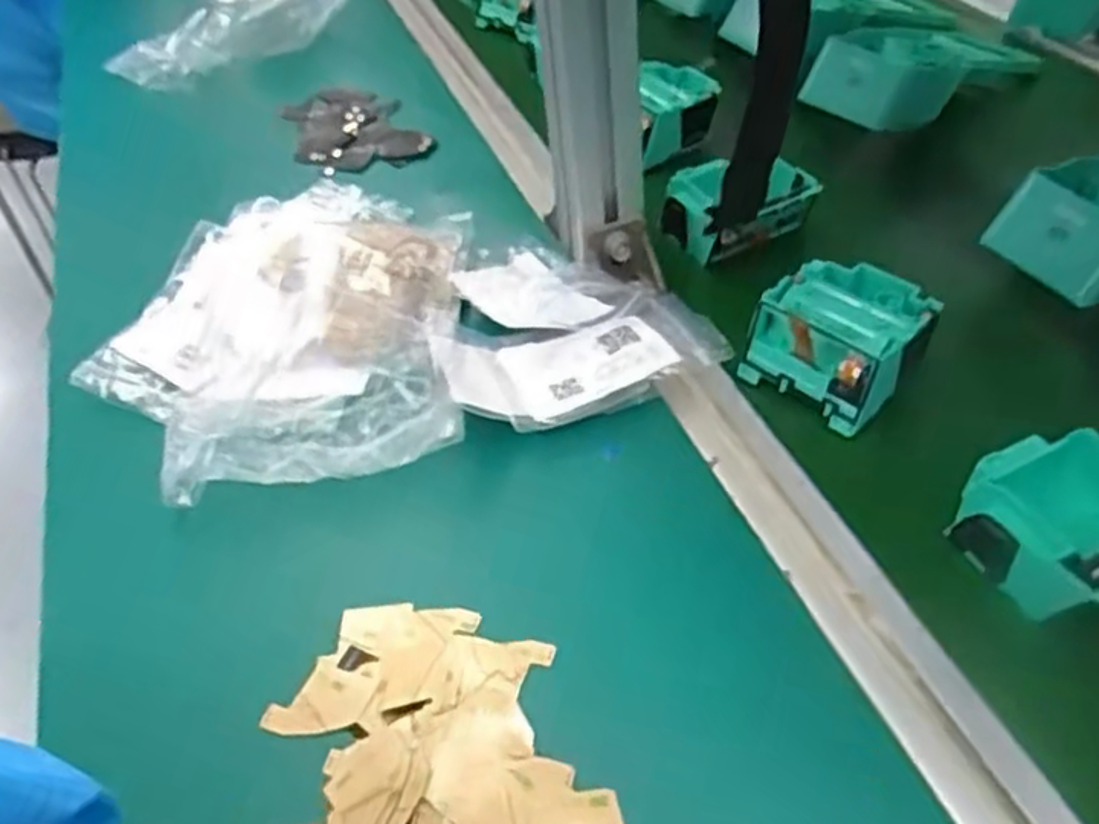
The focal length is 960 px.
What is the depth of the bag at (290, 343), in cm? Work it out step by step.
Opposite edges: (69, 376), (446, 376)
True size ≈ 21.0 cm
Size in pixels = 446 - 69 = 377 px
Depth = focal length × true size / size in pixels = 960 × 21.0 / 377 = 53.5 cm
